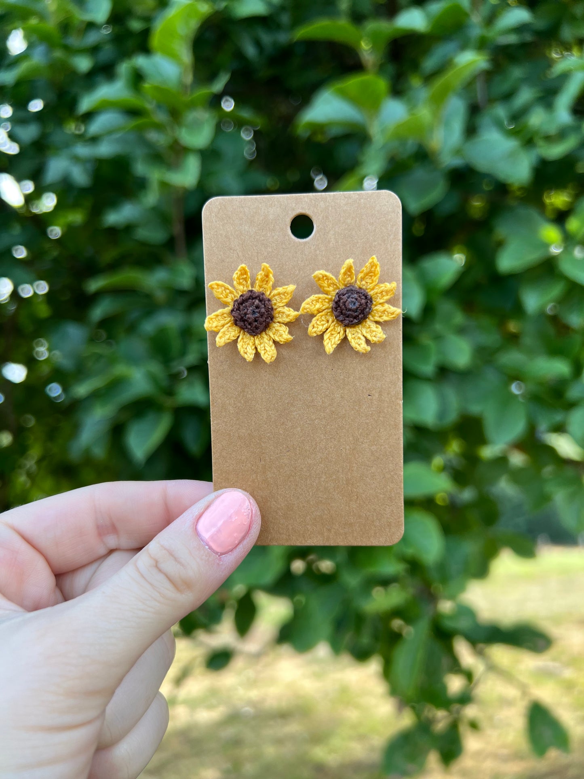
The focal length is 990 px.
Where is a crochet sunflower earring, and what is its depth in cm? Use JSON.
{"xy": [350, 307], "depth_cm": 25.2}
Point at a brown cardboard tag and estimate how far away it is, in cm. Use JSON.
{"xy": [308, 390], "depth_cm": 25.9}
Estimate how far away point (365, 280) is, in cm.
25.5
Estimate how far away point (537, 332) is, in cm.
35.7
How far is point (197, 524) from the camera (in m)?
0.242
